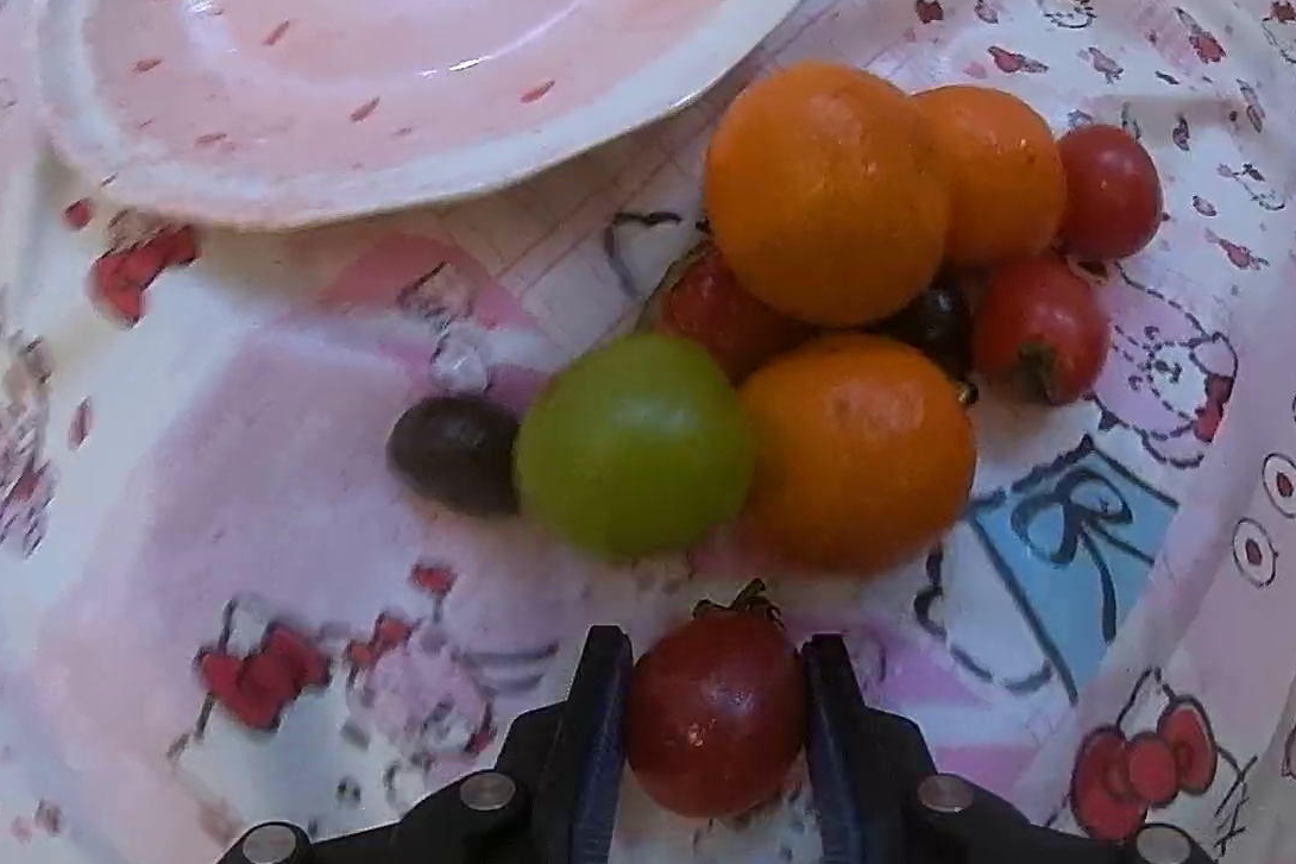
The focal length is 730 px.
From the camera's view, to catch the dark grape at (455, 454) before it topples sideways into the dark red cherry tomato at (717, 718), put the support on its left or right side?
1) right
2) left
1)
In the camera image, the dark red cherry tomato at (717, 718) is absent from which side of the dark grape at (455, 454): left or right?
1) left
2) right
1)
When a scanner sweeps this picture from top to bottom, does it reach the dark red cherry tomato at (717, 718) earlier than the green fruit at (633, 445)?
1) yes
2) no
2)
